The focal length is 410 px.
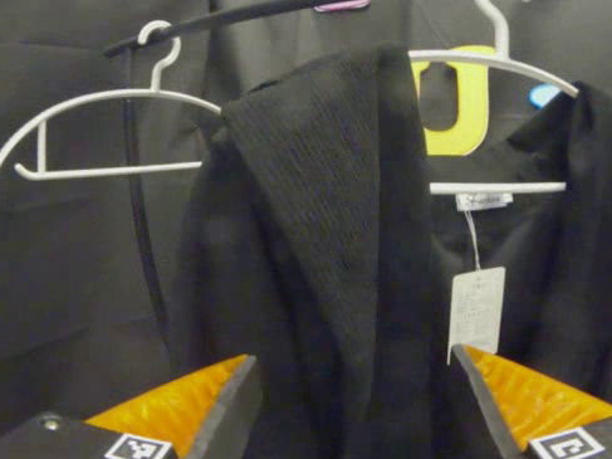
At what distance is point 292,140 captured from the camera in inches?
7.88

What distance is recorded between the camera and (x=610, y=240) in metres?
0.24

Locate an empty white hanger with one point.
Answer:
(99, 132)

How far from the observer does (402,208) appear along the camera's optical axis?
0.22m

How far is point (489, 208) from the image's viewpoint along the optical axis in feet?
0.99

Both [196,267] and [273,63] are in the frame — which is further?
[273,63]

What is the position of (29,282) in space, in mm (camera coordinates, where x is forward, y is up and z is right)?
(773, -176, -646)

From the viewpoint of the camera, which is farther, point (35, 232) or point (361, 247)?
point (35, 232)

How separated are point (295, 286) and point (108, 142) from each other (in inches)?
36.61

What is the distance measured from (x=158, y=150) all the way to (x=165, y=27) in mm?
694

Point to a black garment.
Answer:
(327, 226)

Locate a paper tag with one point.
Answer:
(476, 307)

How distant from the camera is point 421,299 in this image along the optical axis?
9.41 inches

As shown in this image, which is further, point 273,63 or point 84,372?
point 273,63

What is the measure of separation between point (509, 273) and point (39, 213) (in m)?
0.93

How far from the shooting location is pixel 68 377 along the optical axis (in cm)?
84.9

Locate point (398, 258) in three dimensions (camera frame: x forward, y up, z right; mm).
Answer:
(229, -20, 53)

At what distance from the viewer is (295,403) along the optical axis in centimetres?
24.3

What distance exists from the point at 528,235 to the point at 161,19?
122.4 cm

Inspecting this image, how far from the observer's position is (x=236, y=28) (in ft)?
3.75
